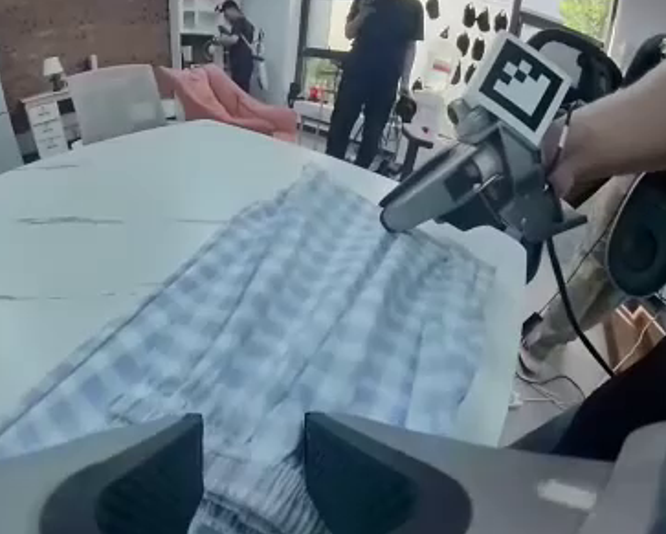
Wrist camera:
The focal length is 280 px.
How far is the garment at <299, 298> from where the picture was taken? 19.0cm
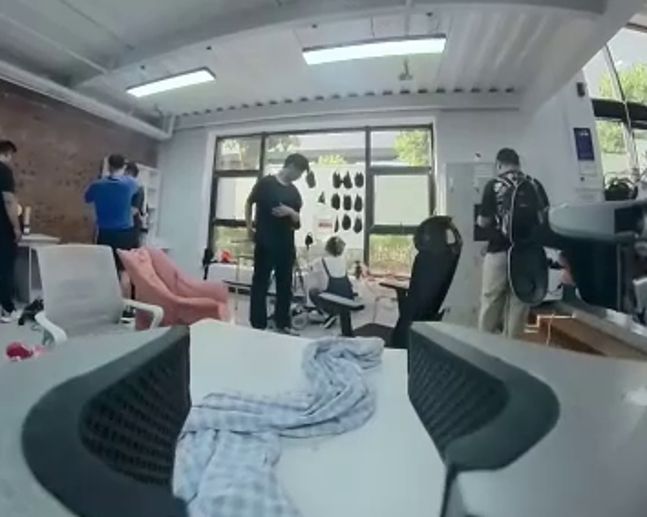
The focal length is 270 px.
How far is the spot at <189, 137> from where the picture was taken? 405.7cm
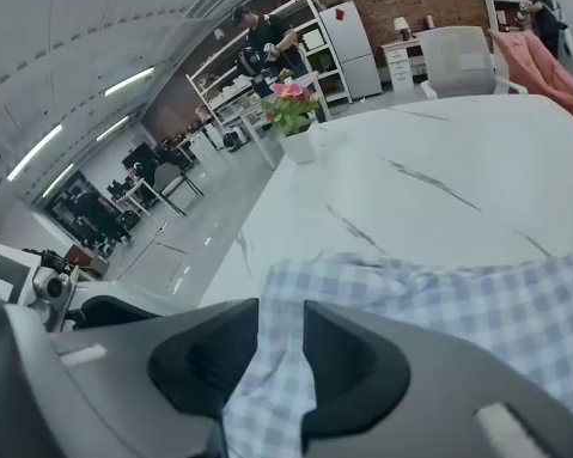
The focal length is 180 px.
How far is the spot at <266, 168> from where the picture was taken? 228.0cm
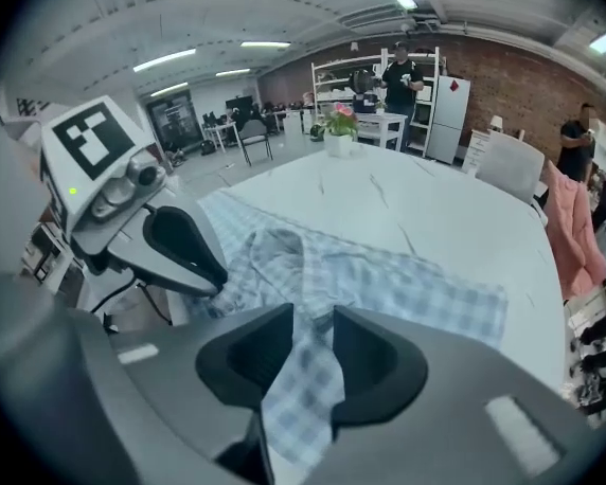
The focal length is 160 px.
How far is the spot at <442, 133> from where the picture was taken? 175.2cm
